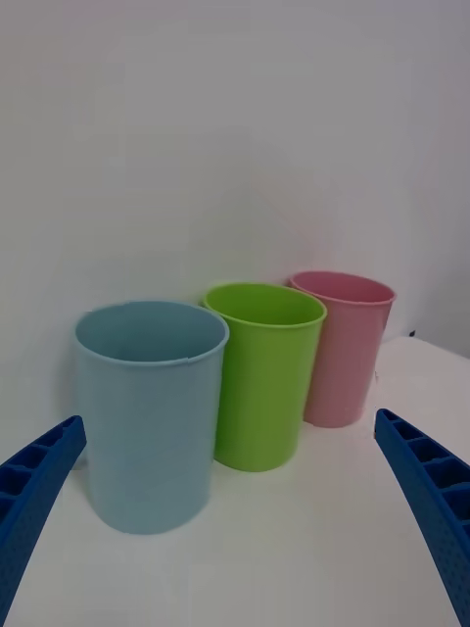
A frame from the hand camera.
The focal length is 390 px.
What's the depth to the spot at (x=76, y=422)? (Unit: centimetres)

14.9

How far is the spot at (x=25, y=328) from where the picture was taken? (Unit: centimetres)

41.7

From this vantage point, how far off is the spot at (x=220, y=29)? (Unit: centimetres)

44.7

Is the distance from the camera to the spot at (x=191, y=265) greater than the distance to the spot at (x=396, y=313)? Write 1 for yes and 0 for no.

0

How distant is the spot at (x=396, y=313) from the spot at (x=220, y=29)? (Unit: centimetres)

72.0

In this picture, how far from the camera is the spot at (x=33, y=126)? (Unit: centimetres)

36.5

